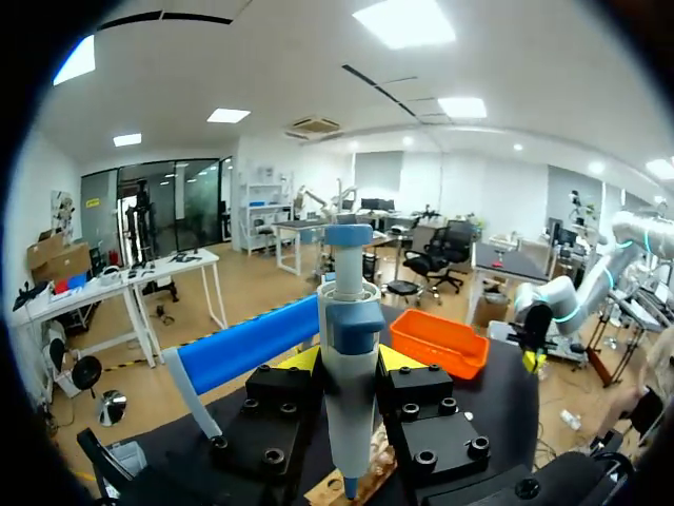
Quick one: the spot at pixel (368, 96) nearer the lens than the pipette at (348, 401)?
nope

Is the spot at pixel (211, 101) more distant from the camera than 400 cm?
nope

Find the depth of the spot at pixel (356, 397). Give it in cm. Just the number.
8.7

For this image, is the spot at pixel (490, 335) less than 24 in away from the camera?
nope

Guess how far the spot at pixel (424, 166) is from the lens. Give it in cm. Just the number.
493.5

